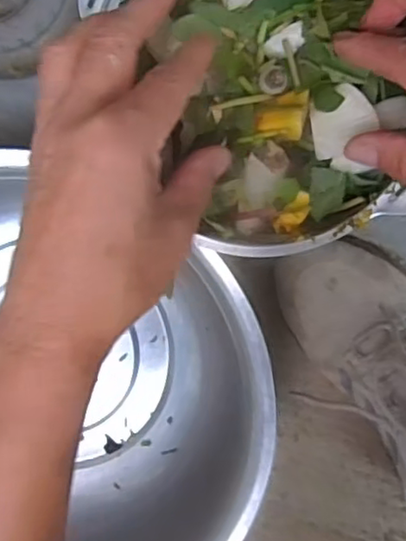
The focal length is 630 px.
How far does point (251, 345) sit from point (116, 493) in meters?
0.23

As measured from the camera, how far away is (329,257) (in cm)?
49.2

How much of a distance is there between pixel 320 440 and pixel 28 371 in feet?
1.28

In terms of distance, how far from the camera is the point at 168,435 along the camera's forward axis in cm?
55.7

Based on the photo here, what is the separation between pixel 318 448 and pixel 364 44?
389 millimetres

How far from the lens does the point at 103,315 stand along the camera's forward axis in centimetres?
23.7

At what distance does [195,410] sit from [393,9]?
0.36 meters

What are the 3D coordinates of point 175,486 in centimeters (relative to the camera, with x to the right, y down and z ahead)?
(-2.3, 17.6, 54.5)

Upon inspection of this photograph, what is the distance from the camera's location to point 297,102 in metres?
0.32

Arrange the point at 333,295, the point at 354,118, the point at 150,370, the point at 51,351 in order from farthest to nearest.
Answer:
the point at 150,370, the point at 333,295, the point at 354,118, the point at 51,351

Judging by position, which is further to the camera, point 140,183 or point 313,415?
point 313,415

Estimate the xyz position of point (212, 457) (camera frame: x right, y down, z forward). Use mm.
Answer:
(7, 146, 520)

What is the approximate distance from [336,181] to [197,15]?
0.11 meters

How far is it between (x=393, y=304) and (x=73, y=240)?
323 millimetres

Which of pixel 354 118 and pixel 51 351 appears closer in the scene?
pixel 51 351

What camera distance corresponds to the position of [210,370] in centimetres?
50.5

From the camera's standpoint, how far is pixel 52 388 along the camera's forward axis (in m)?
0.23

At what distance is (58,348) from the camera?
0.23 m

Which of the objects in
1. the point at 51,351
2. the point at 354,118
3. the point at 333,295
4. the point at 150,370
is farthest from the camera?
the point at 150,370

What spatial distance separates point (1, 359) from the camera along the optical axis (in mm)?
239

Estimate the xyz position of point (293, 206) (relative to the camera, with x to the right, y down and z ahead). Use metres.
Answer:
(0.046, -0.034, 0.328)

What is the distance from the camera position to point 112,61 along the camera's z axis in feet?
0.82

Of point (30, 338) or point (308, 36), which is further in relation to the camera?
point (308, 36)
